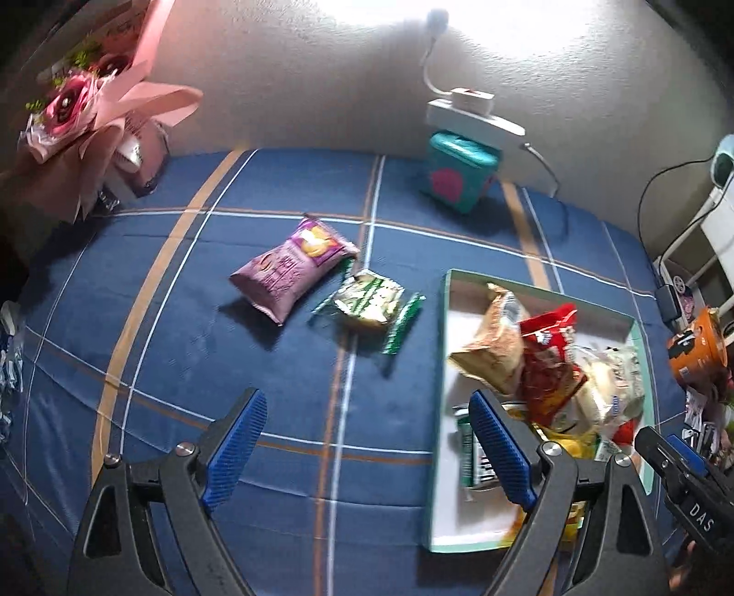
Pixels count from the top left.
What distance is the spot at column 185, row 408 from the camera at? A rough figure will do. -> 8 inches
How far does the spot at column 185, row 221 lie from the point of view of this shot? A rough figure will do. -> 11 inches
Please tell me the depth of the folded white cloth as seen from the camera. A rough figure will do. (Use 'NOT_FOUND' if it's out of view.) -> NOT_FOUND
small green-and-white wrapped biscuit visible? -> yes
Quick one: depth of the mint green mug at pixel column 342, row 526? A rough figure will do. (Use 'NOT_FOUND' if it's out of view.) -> NOT_FOUND
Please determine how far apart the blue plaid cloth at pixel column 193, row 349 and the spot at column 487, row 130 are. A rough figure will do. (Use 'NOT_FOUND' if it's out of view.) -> 15 inches
